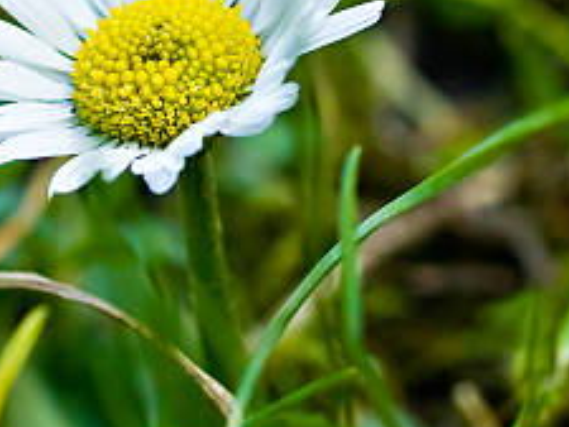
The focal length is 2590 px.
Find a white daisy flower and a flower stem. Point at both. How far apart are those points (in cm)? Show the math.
White daisy flower: pixel (142, 21), depth ≈ 11.4 cm
Flower stem: pixel (211, 271), depth ≈ 11.4 cm
Difference across the image ≈ 1.1 cm
Depth difference = 11.4 − 11.4 = 0.0 cm
Straight-line distance = √(difference across the image² + depth difference²) = √(1.1² + 0.0²) = 1.1 cm
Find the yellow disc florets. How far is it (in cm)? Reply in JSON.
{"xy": [163, 66], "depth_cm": 11.2}
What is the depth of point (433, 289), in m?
0.147
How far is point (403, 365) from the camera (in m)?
0.141
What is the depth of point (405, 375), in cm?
14.0
